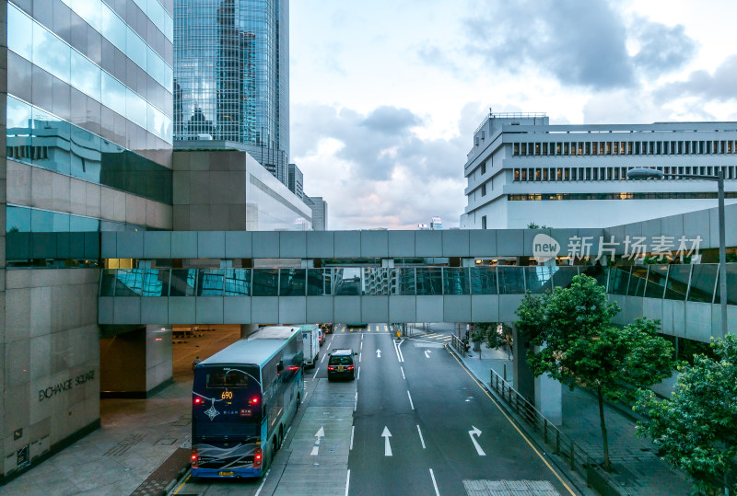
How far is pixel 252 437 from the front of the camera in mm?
13953

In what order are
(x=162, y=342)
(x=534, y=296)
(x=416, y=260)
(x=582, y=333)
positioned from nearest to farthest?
1. (x=582, y=333)
2. (x=534, y=296)
3. (x=416, y=260)
4. (x=162, y=342)

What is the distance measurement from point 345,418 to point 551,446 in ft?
30.6

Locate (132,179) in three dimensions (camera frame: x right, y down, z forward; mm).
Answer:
(-12466, -3596, 23016)

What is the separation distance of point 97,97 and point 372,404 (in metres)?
20.3

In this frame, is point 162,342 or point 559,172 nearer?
point 162,342

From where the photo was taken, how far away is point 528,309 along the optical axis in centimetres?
1745

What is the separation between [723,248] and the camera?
11.4m

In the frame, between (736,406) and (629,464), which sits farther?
(629,464)

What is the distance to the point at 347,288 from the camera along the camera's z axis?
20.8 m

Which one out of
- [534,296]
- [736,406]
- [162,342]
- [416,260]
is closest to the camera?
[736,406]

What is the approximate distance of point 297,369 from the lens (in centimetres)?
2194

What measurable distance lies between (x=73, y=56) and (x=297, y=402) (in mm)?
18600

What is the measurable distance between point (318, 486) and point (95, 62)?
801 inches

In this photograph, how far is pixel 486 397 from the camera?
2516cm

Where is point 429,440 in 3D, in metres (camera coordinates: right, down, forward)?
(2.62, 8.23, 18.64)

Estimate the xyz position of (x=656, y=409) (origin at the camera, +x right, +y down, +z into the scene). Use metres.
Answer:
(6.75, 3.78, 10.23)

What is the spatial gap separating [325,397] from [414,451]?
854 cm

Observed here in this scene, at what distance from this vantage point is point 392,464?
16250 mm

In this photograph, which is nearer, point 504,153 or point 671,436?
point 671,436

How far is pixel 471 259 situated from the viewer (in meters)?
21.9

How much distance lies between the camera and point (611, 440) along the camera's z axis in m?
18.2

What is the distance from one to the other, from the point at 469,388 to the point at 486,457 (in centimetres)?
1043
